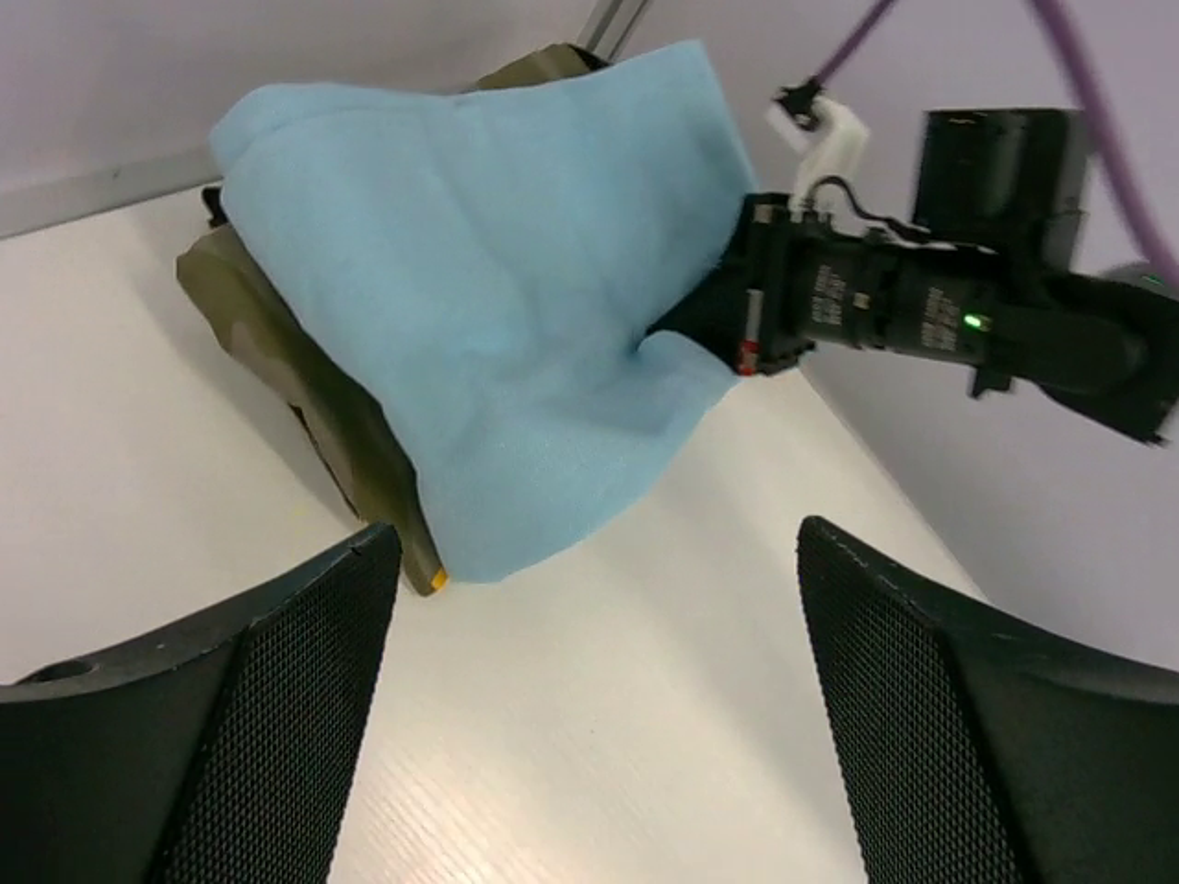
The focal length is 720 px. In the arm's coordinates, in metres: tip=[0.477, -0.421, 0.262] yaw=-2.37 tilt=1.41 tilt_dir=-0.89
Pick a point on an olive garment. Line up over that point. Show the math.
Olive garment: pixel (315, 395)
Going straight down, the gripper lands at: (356, 708)
Offset right in the image: about -0.050 m
Offset up in the image: about 0.129 m
Image right, in the arm's axes = (cos(yaw), sin(yaw)) = (cos(-2.37), sin(-2.37)) = (-0.717, -0.697)
Image up, in the arm's axes = (-sin(yaw), cos(yaw)) = (0.697, -0.717)
Move = offset right * image right + offset up * image up = -0.050 * (-0.717, -0.697) + 0.129 * (0.697, -0.717) = (0.126, -0.058) m
Target = tip + move = (0.477, -0.421) + (0.126, -0.058) = (0.603, -0.479) m
Distance to move = sqrt(0.126^2 + (-0.058)^2) = 0.139 m
Lined up before moving (within 0.02 m)? 0.139 >= 0.02, so no
